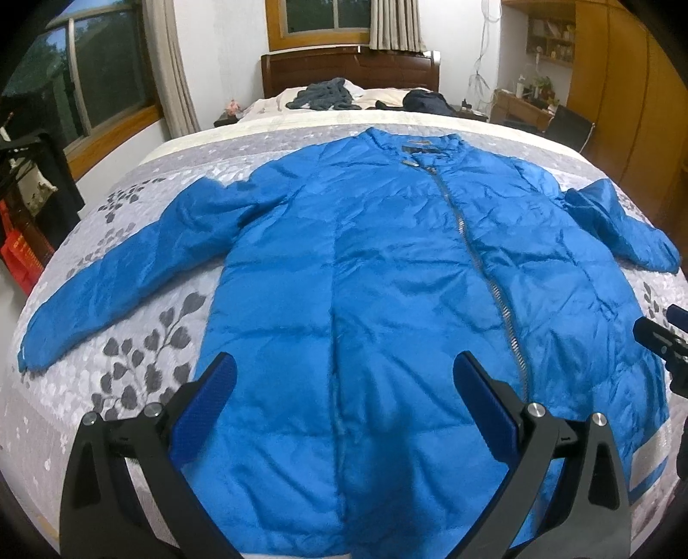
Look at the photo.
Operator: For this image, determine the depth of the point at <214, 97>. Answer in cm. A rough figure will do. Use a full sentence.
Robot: From the lens, the point at <214, 97> is about 193 cm away.
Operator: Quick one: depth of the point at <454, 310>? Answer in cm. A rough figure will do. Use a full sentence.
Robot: Seen from the camera, the point at <454, 310> lies at a depth of 17 cm.
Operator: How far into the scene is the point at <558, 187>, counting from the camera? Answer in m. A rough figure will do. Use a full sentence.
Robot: In camera coordinates, the point at <558, 187> has a depth of 0.30 m.
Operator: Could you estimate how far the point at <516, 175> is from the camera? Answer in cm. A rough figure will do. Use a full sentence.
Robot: From the viewpoint of this photo, the point at <516, 175> is 32 cm away.
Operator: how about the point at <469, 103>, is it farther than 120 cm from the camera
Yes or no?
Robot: yes
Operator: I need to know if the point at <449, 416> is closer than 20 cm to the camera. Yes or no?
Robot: yes
